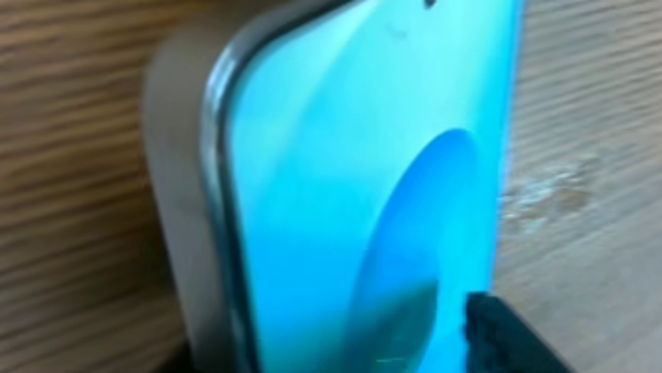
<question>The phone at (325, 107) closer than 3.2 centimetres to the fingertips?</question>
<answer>No.</answer>
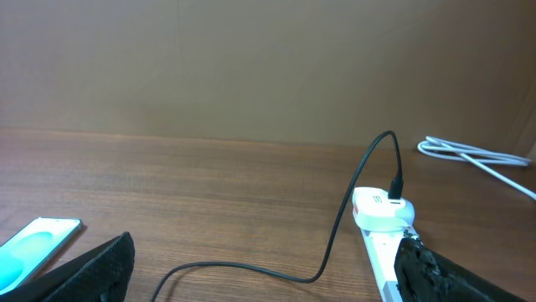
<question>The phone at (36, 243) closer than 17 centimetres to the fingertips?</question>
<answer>No.</answer>
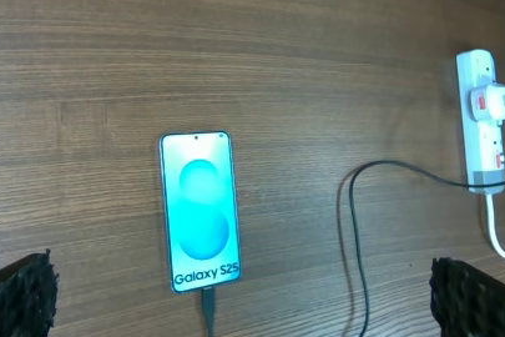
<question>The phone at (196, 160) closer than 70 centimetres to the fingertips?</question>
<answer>Yes.</answer>
